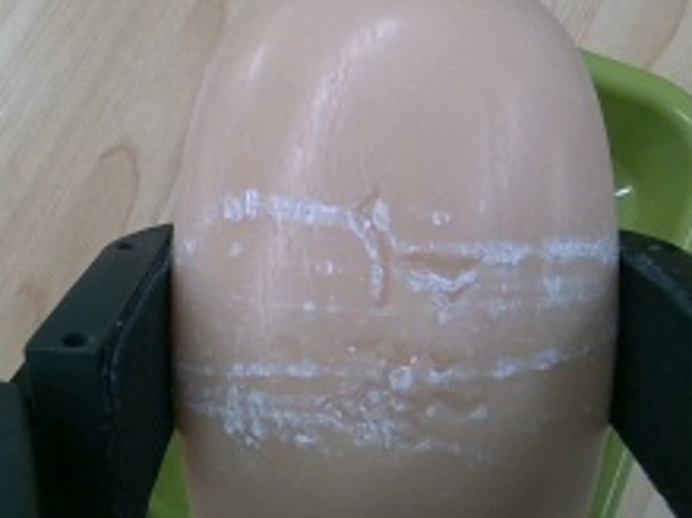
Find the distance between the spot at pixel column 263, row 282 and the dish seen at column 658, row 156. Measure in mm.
Just about 99 millimetres.
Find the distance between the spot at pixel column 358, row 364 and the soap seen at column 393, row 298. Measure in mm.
Just about 8 millimetres.
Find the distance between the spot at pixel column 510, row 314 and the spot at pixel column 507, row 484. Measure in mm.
Just about 18 millimetres.
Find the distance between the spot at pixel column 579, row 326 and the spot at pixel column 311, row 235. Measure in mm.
Just about 31 millimetres.
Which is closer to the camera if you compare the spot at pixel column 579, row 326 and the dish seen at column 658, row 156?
The spot at pixel column 579, row 326 is nearer the lens.
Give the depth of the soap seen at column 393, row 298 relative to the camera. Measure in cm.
Looks like 7.0 centimetres.
